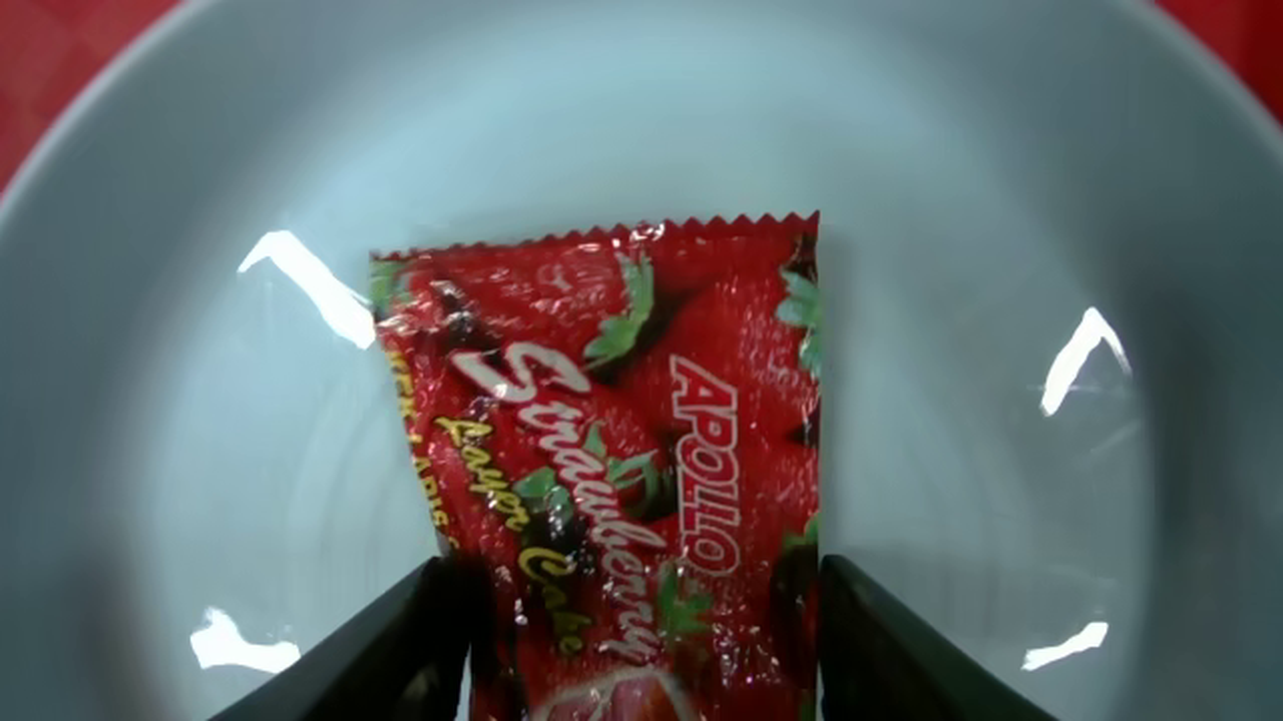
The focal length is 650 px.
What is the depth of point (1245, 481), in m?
0.089
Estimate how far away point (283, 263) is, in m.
0.090
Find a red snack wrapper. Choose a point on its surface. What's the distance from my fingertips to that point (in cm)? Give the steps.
Where the fingertips would meet: pixel (636, 592), depth ≈ 9.5 cm
Red snack wrapper: pixel (604, 351), depth ≈ 8.0 cm
Ahead = object depth - fingertip depth = 8.0 - 9.5 = -1.5 cm
Right of the fingertips ≈ -0.4 cm
Down from the fingertips ≈ -3.5 cm
Straight-line distance = sqrt(ahead^2 + right^2 + down^2) = sqrt((-1.5)^2 + (-0.4)^2 + (-3.5)^2) = 3.8 cm
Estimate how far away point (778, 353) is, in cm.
8.0
